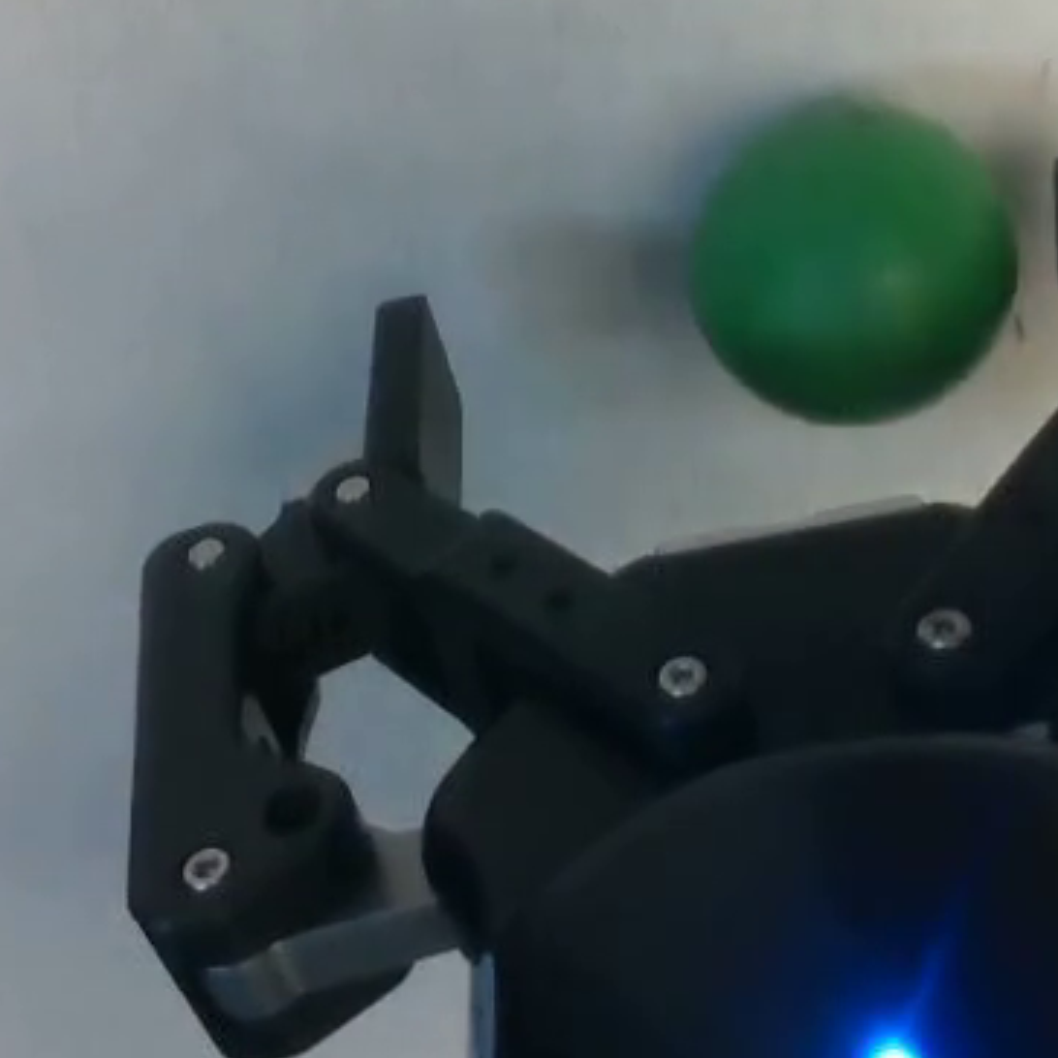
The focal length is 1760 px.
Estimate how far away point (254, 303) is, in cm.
27.8
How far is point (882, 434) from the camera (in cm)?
28.9
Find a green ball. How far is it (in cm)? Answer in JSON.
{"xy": [853, 239], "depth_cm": 22.2}
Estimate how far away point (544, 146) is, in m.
0.255
